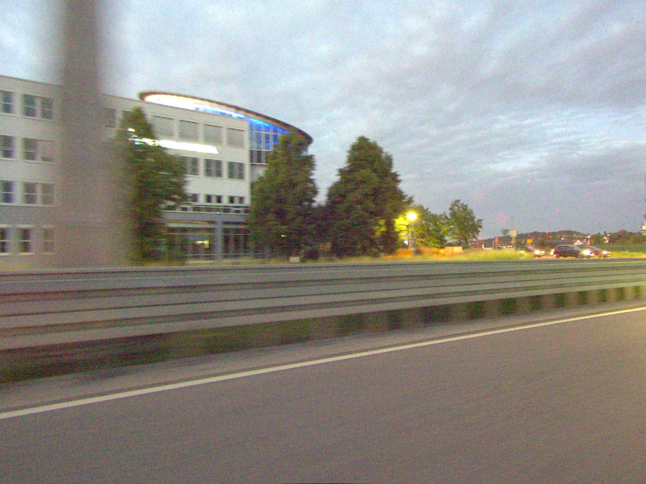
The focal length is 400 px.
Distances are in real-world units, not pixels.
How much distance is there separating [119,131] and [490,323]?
6.93 meters

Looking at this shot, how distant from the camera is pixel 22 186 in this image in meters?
34.1

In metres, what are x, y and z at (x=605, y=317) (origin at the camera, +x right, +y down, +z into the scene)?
(5.72, 1.48, 8.01)

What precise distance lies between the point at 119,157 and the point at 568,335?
23.8 ft

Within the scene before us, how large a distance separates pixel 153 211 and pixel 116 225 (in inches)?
805

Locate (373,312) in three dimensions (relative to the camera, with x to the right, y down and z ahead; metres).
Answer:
(0.80, 1.09, 6.33)

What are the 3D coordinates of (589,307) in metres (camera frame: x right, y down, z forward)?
(6.39, 1.53, 9.47)

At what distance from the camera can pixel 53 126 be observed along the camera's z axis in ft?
15.9

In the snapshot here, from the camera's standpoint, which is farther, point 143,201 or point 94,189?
point 143,201

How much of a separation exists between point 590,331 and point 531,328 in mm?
941

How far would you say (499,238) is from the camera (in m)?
68.0

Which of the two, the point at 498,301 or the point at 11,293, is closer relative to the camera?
the point at 11,293

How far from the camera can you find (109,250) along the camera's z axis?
5136 mm

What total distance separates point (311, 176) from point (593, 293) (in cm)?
2750

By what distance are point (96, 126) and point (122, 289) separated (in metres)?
2.16

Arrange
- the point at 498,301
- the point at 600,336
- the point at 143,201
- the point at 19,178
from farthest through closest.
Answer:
the point at 19,178 → the point at 143,201 → the point at 498,301 → the point at 600,336

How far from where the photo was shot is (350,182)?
3663 cm

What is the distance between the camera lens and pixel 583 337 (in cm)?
643

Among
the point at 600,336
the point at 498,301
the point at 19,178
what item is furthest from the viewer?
the point at 19,178

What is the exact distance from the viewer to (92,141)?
5085 millimetres

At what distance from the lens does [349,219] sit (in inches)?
1386

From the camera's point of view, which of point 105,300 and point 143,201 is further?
point 143,201

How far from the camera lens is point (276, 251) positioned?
124ft
